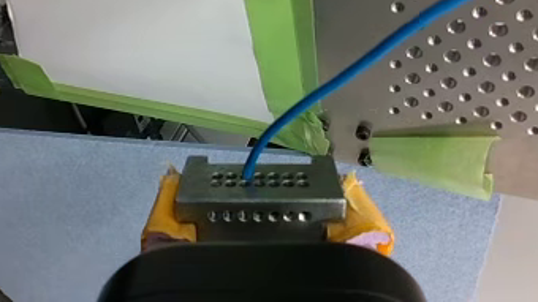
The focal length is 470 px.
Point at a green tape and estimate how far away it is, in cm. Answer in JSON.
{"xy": [440, 162], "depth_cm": 32.6}
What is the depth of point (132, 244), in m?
0.53
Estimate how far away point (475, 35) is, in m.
0.26
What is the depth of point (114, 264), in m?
0.57
